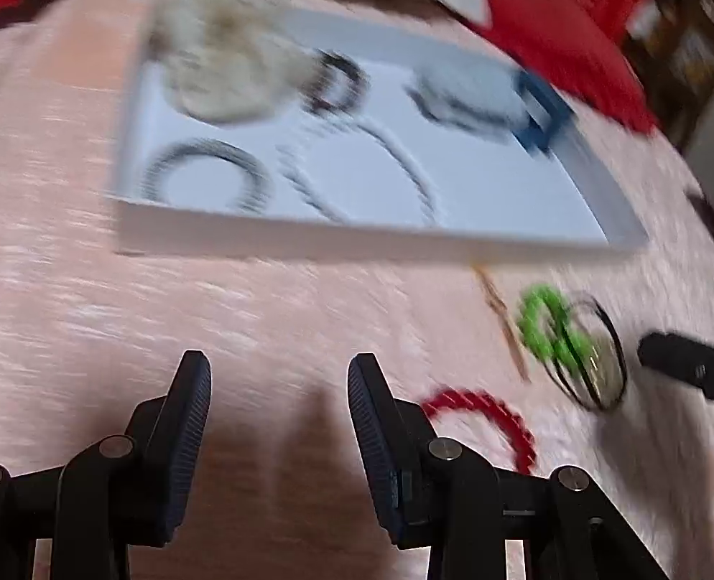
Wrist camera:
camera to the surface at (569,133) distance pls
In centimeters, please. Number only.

33.7

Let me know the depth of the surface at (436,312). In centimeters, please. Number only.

20.3

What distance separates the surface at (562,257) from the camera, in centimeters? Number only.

24.5

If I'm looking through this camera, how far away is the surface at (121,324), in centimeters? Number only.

14.6

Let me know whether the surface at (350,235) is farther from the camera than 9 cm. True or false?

true

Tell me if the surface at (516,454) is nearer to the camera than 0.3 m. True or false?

true

